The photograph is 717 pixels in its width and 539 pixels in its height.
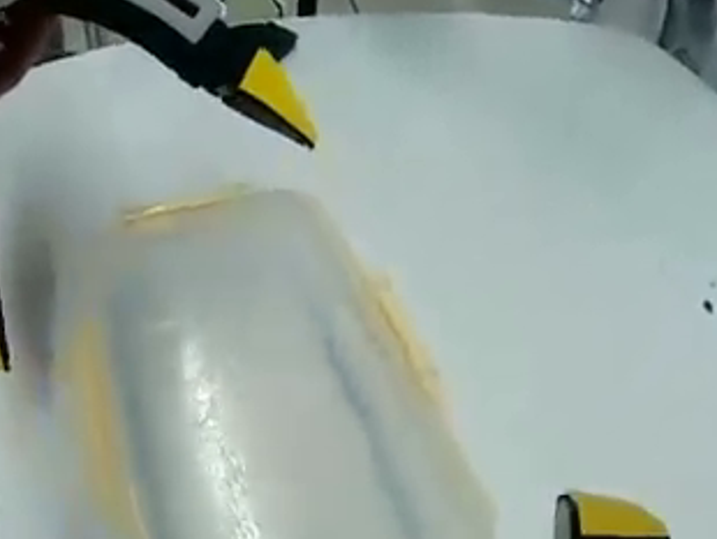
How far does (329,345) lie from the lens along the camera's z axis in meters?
0.251

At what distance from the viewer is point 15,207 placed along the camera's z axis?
10.90 inches

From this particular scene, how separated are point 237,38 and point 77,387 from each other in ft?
0.598

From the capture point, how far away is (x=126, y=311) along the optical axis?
0.795 feet

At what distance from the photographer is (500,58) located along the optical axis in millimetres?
528

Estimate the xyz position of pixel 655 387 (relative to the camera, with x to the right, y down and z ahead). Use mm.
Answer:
(192, 74, 263)

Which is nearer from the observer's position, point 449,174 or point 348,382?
point 348,382

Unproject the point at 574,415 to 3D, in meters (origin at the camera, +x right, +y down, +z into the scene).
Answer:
(0.123, 0.080, 0.244)

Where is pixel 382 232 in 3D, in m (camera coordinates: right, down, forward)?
(0.016, -0.023, 0.309)

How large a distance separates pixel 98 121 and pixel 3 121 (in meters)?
0.103

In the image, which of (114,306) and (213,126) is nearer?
(114,306)

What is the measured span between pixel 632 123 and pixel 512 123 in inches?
7.49

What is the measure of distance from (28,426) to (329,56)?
42.5 cm

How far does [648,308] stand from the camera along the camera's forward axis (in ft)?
0.998

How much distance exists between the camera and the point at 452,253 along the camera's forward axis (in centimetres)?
30.7

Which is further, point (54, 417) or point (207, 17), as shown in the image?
point (54, 417)

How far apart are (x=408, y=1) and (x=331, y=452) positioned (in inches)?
111.69

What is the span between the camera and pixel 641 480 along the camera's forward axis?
0.223m

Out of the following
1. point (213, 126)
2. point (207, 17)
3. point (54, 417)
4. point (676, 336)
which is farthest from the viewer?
point (213, 126)

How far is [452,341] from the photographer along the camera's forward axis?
0.264 metres

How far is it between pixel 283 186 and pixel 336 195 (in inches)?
1.45

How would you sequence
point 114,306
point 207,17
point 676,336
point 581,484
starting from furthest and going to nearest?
point 676,336
point 114,306
point 581,484
point 207,17

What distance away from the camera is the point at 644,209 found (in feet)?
1.243
